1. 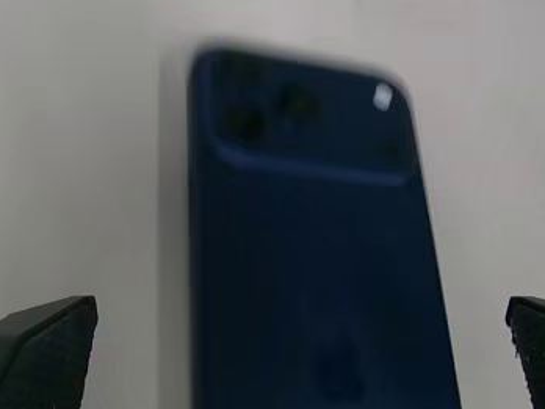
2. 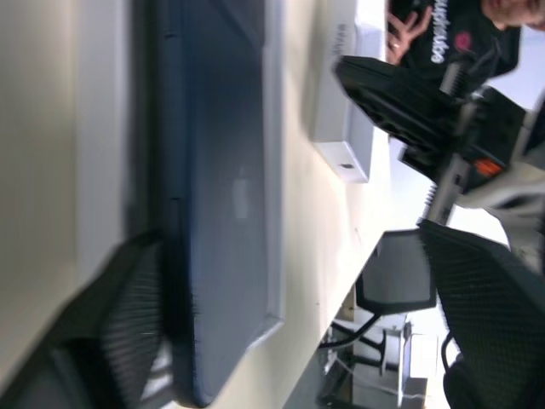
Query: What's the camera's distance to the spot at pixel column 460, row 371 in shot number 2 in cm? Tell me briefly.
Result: 8.2 centimeters, roughly.
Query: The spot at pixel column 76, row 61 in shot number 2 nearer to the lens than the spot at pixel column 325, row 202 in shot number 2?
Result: Yes
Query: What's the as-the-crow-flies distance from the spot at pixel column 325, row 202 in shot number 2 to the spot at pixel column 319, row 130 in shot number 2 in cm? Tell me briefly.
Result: The distance is about 6.9 centimeters.
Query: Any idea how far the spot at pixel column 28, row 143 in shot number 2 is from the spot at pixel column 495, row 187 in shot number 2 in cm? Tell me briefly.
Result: It comes to 20.6 centimeters.
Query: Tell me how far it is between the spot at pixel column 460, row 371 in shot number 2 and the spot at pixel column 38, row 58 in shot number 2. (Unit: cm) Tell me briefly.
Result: Close to 13.2 centimeters.
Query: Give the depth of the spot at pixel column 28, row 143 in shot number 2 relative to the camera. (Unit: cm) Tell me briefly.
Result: Maybe 8.3 centimeters.
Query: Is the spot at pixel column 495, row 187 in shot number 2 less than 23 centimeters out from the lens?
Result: Yes
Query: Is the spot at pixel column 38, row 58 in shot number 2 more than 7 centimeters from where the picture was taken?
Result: Yes
